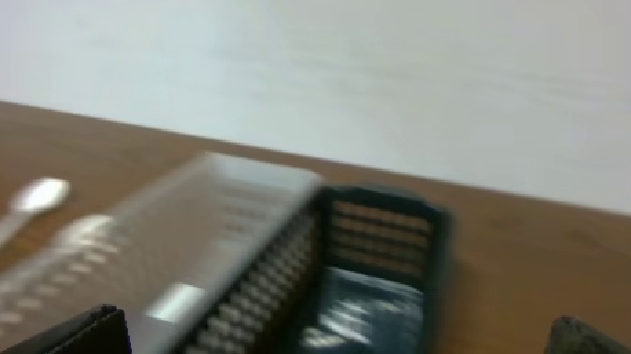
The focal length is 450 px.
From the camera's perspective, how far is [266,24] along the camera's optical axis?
2.005 feet

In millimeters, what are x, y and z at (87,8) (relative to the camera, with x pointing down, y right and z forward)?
(-270, -366, 732)

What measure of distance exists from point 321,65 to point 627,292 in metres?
0.432

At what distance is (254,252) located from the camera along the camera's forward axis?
29.4 centimetres

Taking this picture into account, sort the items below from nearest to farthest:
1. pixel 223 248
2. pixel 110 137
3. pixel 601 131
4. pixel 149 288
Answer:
pixel 149 288
pixel 223 248
pixel 601 131
pixel 110 137

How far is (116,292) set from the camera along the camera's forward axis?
349 mm

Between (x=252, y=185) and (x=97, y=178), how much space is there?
0.280 m

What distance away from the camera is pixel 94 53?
764mm

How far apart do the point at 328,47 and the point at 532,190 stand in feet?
1.053

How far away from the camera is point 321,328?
0.354 meters

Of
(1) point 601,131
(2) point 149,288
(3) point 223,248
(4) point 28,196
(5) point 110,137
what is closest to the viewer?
(2) point 149,288

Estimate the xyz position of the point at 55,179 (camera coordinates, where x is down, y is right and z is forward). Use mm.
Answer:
(4, -334, 586)

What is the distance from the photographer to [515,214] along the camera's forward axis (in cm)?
52.6

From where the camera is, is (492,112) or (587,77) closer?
(587,77)

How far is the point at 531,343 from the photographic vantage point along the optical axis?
0.343 meters

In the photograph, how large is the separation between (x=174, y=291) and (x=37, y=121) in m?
0.574

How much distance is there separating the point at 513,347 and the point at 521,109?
0.967 feet

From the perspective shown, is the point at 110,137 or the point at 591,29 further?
the point at 110,137

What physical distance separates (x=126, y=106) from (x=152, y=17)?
0.580ft

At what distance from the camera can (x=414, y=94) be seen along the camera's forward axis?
566 mm

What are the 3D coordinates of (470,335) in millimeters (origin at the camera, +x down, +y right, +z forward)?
(127, 125, 351)

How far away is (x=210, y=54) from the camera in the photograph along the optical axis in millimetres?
669
